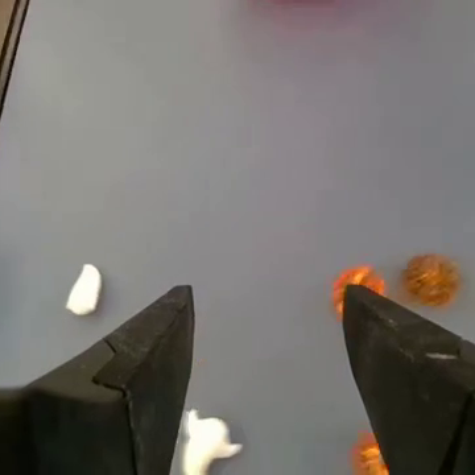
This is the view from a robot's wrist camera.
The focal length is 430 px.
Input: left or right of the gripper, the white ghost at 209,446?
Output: left
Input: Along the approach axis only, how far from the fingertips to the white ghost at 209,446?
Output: 4.7cm
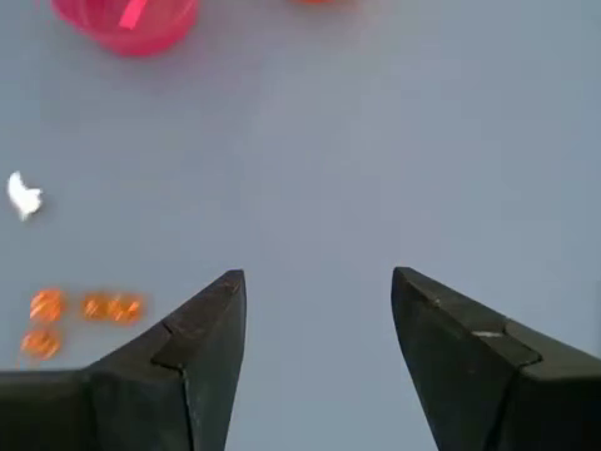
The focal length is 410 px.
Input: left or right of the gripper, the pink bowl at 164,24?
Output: left
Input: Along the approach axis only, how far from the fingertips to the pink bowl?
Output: 26.2cm
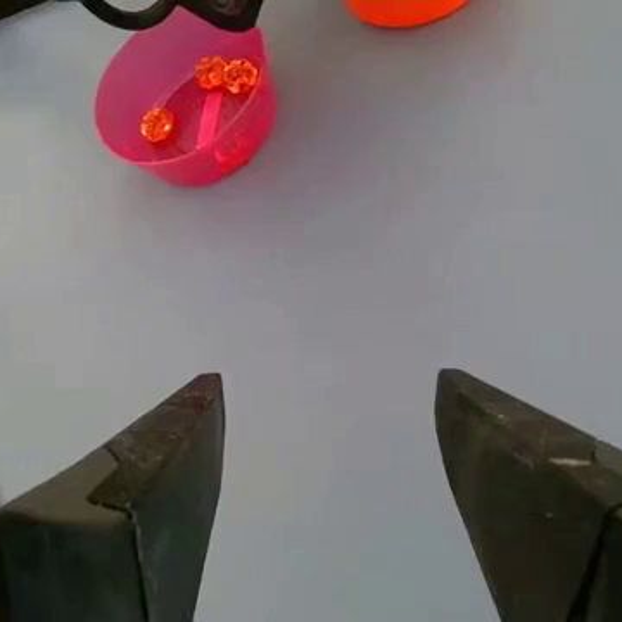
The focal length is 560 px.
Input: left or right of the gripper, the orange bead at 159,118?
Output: left
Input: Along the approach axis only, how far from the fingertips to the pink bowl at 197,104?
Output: 31.0cm
